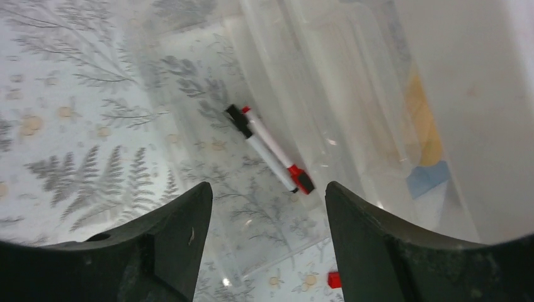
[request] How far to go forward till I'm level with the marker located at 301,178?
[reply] The approach-axis offset between the TCP and the marker located at 301,178 is 7.4 centimeters.
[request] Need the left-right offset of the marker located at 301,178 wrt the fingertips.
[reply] The horizontal offset in the image from the tool tip to the marker located at 301,178 is 3.2 centimeters right.
